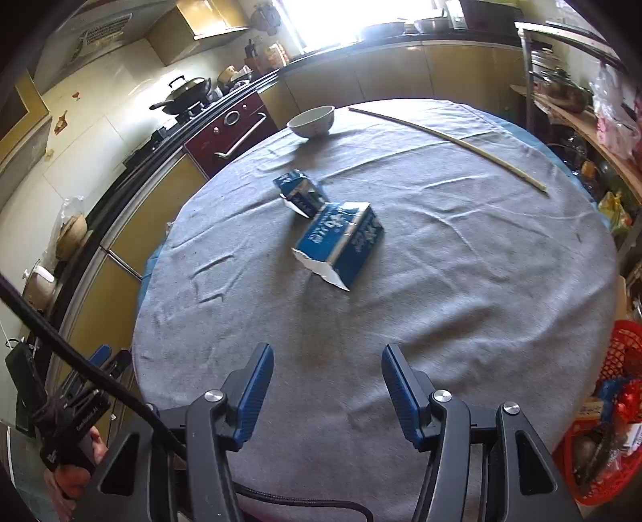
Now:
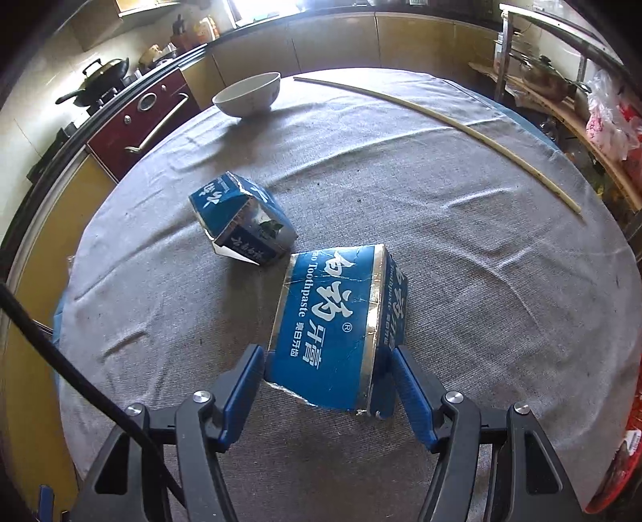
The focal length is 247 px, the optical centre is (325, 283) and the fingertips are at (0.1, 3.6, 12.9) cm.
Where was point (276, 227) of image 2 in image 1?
[317, 195]
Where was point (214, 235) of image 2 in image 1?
[285, 194]
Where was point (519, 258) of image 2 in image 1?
[467, 214]
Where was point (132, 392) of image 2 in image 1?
[211, 289]
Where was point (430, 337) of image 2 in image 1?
[391, 250]
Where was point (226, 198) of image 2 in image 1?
[292, 180]
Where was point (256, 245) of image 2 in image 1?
[306, 204]
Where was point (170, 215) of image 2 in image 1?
[257, 196]
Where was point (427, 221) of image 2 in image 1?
[406, 196]
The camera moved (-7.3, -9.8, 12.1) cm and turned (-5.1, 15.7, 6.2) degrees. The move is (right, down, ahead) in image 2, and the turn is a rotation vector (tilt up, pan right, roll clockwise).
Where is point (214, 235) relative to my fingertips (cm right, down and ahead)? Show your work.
Same point in image 1: (285, 194)
Lens distortion: too large to triangulate
Depth ≈ 14.5 cm
Right of the camera ≈ -7.1 cm
Down from the camera ≈ -3.1 cm
Offset = (right, down, depth) - fingertips = (-7.1, -3.1, 14.5) - (0.1, 3.6, 12.9) = (-7.2, -6.7, 1.6) cm
Between the fingers? no
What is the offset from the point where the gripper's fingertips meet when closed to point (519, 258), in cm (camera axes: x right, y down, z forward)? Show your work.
Same point in image 1: (467, 214)
Lens distortion: too large to triangulate
Depth ≈ 15.3 cm
Right of the camera ≈ 15.7 cm
Down from the camera ≈ -2.0 cm
Offset = (right, down, depth) - fingertips = (15.7, -2.0, 15.3) - (0.1, 3.6, 12.9) = (15.6, -5.6, 2.4) cm
Between the fingers? no
